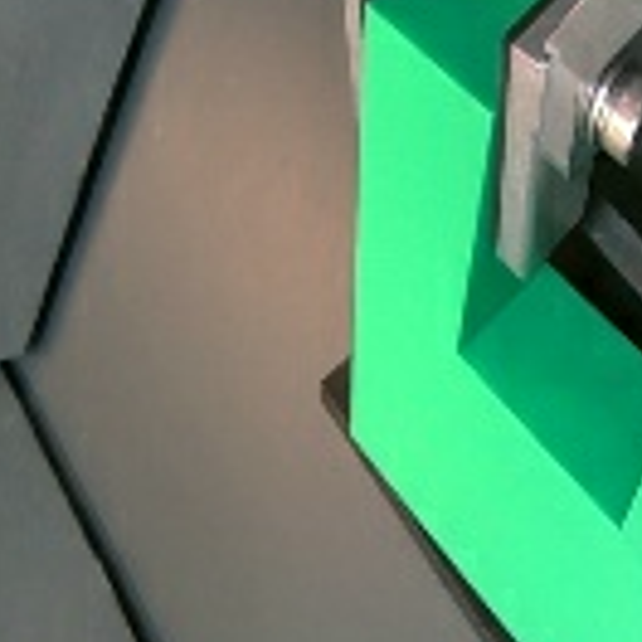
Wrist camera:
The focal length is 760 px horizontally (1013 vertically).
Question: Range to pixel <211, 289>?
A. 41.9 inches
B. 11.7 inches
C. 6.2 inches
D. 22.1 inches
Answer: B.

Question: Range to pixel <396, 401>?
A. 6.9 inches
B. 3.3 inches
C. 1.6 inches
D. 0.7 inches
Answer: A.

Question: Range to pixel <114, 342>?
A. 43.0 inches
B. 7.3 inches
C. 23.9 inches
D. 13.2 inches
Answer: D.

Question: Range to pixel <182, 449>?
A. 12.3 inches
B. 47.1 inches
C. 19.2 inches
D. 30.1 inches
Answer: A.

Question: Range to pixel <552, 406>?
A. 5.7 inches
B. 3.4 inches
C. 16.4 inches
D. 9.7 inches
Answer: A.

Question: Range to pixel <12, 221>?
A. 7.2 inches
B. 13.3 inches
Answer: B.

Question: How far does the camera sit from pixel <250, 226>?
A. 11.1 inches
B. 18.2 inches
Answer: A.

